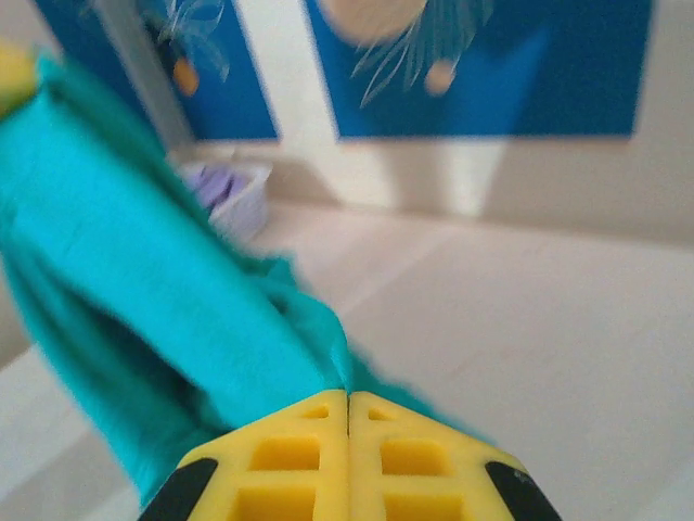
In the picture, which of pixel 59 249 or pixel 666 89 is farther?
pixel 666 89

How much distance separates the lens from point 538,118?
20.69 inches

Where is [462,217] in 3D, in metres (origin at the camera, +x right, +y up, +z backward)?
(0.185, 0.067, -0.669)

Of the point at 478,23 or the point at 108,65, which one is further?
the point at 108,65

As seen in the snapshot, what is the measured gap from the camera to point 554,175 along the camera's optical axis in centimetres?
55.6

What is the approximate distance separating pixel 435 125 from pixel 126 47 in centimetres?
59.5

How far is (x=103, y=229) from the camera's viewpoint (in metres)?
0.183

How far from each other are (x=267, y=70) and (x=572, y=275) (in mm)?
550

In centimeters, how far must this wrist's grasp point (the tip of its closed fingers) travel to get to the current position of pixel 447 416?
34.6

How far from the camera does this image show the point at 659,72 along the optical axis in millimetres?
438

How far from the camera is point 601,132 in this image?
499 millimetres

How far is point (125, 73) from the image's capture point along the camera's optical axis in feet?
2.611

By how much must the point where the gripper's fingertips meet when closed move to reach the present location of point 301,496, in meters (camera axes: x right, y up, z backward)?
(-0.007, 0.001, 0.035)

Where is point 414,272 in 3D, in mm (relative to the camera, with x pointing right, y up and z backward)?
(96, -17, -589)

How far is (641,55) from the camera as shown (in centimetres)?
43.7

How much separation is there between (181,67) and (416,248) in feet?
1.833

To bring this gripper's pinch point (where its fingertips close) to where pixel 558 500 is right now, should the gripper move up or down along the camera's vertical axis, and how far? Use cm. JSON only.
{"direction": "down", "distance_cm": 15.2}

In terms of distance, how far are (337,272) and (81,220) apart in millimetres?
459

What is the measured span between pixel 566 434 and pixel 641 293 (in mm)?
204

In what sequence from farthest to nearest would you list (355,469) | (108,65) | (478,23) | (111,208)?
(108,65) > (478,23) > (111,208) > (355,469)

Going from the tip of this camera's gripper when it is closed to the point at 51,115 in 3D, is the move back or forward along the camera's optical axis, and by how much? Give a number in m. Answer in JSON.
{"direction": "forward", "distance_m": 0.102}

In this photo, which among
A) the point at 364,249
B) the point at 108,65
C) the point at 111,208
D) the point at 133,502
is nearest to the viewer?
the point at 111,208

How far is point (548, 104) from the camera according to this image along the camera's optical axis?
51.1 cm

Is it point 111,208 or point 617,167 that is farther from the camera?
point 617,167

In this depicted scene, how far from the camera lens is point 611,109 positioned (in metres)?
0.479

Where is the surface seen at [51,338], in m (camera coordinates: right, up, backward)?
(-0.134, -0.035, -0.193)

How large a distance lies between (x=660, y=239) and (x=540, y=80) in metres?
0.252
